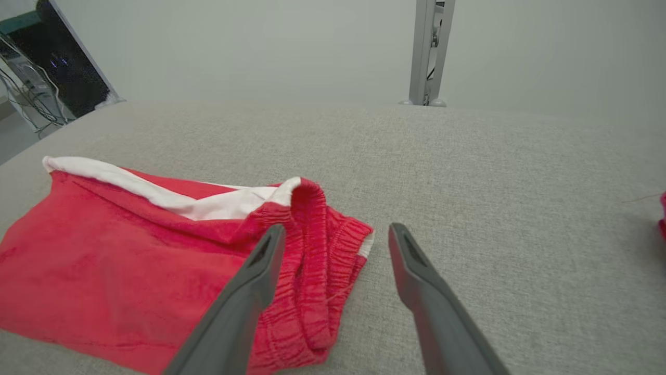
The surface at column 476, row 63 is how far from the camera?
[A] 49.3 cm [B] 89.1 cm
A
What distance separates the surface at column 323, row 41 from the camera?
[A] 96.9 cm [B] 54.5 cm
B
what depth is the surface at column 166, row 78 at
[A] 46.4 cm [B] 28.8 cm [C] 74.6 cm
C
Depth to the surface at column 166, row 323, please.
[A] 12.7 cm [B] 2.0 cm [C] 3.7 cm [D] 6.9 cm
A
